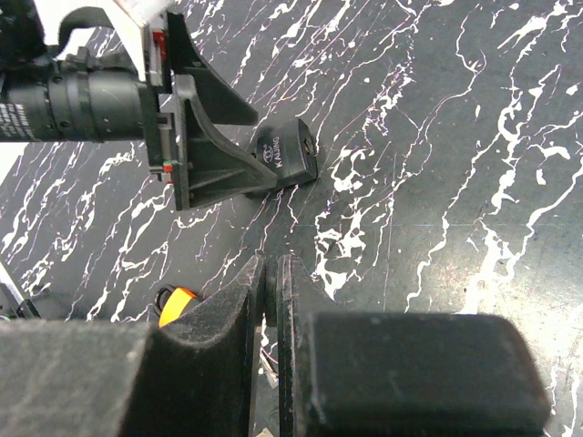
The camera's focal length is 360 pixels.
Operator: does the spot at <387, 93> sit closer to the lens than the spot at <459, 240> does
Answer yes or no.
Robot: no
Operator: 70 centimeters: is the spot at <238, 189> farther than that from the camera? Answer yes or no.
Robot: no
Operator: Could you estimate how far the spot at <538, 212> is from the camera, in centimeters?
Robot: 24
Operator: How far is the spot at <451, 186> from where the picture was taken, in centimeters?
Robot: 27
Operator: Is it the spot at <16, 226> or the spot at <221, 166> that's closer to the camera?
Robot: spot at <221, 166>
